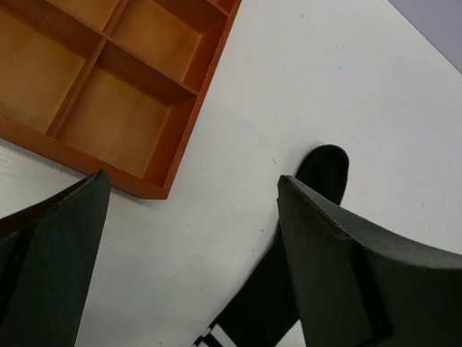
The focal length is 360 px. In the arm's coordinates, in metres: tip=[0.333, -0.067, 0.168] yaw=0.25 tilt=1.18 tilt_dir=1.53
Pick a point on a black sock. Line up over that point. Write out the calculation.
Black sock: pixel (275, 301)
Where the gripper would land: (86, 194)
Offset right in the image ≈ 0.196 m
Offset up in the image ≈ -0.100 m
Image right, in the arm's axes = (cos(yaw), sin(yaw)) = (cos(0.25), sin(0.25)) = (0.969, 0.247)
Image up, in the arm's axes = (-sin(yaw), cos(yaw)) = (-0.247, 0.969)
Move = offset right * image right + offset up * image up = 0.196 * (0.969, 0.247) + (-0.100) * (-0.247, 0.969) = (0.215, -0.048) m
New position = tip + move = (0.333, -0.067) + (0.215, -0.048) = (0.548, -0.115) m
Distance to move = sqrt(0.215^2 + (-0.048)^2) = 0.220 m
Lined up before the move (within 0.02 m)? 0.220 >= 0.02, so no
